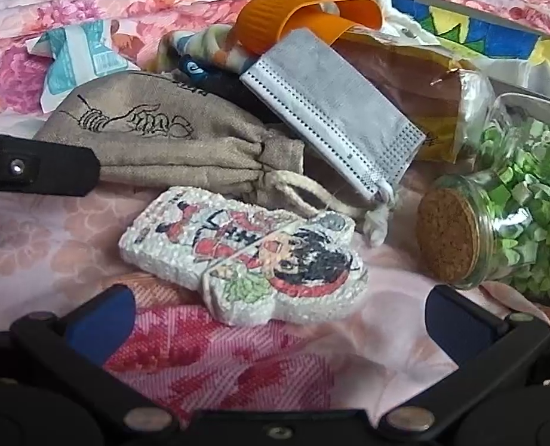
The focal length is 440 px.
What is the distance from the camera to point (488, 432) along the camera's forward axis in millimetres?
52

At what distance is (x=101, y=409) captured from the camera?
0.061 m

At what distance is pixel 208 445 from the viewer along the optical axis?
0.179 feet

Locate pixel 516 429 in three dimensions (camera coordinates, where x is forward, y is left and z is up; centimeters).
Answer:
(5.2, -3.4, -2.9)

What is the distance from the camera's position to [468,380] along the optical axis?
0.068 meters

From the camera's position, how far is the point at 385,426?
0.189 feet

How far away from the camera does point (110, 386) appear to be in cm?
6.8

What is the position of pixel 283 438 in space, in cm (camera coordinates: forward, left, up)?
(5.7, -0.1, -3.0)

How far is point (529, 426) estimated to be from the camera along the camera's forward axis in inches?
2.04

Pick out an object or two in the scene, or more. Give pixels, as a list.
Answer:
- pouch [154, 135]

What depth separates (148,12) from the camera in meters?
0.519
